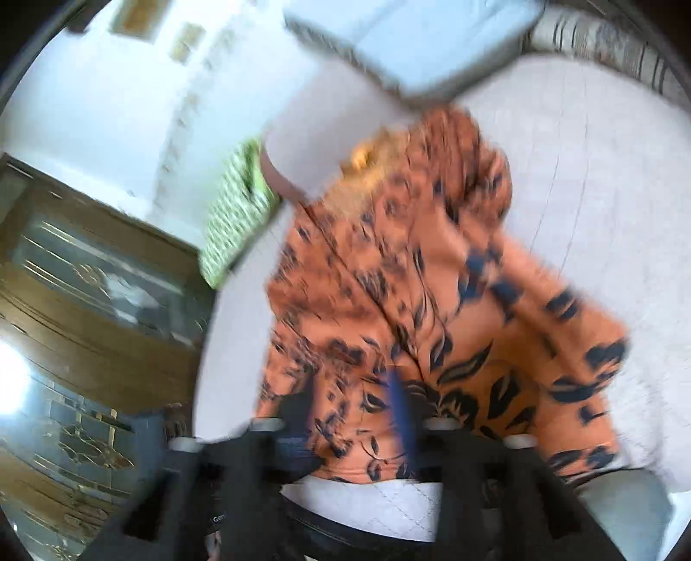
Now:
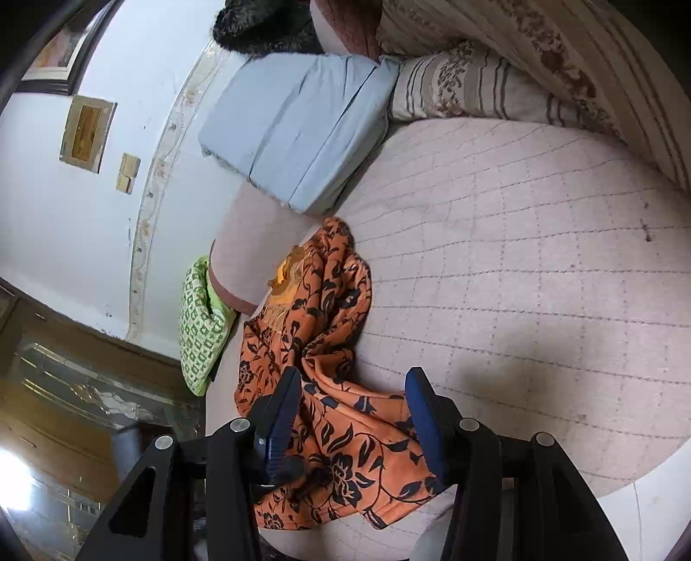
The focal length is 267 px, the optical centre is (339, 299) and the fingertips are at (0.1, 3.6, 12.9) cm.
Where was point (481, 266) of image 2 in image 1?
[661, 199]
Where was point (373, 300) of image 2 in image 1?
[514, 199]
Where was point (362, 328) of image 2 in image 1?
[496, 225]
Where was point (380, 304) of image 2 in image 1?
[527, 204]
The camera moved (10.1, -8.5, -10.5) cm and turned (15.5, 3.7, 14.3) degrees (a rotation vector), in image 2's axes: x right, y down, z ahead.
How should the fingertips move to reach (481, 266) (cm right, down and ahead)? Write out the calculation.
In image 1: (661, 199)
Lens distortion: too large to triangulate
Depth by eye ~ 23.9 cm
Right of the camera ~ 14.2 cm
Down from the camera ~ -3.3 cm
Offset = (right, down, depth) - fingertips = (14.2, -3.3, 23.9) - (0.1, 3.6, 12.9) = (14.1, -6.9, 11.0) cm
If I closed now, would that point be between the fingertips? no
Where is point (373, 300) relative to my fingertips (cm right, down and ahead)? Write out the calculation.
In image 1: (514, 199)
Lens distortion: too large to triangulate
Depth by eye ~ 36.3 cm
Right of the camera = (x - centre x) * depth / focal length = (373 - 339) * 36.3 / 267 = 4.6 cm
Down from the camera = (y - centre y) * depth / focal length = (300 - 299) * 36.3 / 267 = 0.1 cm
Offset = (right, down, depth) - fingertips = (4.6, 0.1, 36.3) - (0.1, 3.6, 12.9) = (4.5, -3.5, 23.4) cm
If I closed now, would that point be between the fingertips? no
